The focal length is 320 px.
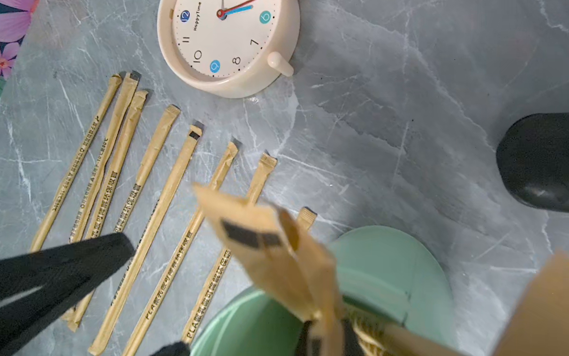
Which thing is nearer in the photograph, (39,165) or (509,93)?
(509,93)

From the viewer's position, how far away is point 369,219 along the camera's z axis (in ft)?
0.814

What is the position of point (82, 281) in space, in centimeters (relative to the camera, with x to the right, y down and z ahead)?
(-6.9, 3.3, 12.2)

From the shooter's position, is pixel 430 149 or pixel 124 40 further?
pixel 124 40

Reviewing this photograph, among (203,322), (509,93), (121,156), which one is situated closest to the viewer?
(509,93)

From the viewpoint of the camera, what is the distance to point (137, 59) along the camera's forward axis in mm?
352

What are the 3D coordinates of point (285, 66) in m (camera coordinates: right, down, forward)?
(0.003, -0.086, 0.259)

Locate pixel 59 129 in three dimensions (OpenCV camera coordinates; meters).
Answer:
(-0.254, -0.054, 0.394)

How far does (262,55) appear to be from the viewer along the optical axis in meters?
0.248

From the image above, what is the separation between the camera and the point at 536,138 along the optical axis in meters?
0.178

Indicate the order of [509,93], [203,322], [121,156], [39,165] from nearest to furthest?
[509,93], [203,322], [121,156], [39,165]

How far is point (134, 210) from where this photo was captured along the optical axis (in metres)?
0.343

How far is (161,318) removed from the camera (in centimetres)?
32.5

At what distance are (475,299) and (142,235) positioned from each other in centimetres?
29.7

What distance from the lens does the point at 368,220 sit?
0.814 ft

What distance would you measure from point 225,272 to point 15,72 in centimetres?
37.4

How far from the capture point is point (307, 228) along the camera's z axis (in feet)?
0.880

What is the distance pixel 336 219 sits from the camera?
0.259 meters

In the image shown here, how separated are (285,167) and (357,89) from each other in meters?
0.086

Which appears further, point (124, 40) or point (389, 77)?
point (124, 40)

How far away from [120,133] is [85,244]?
0.872 ft

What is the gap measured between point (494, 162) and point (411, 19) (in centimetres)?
12.0

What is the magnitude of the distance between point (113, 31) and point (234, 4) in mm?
176
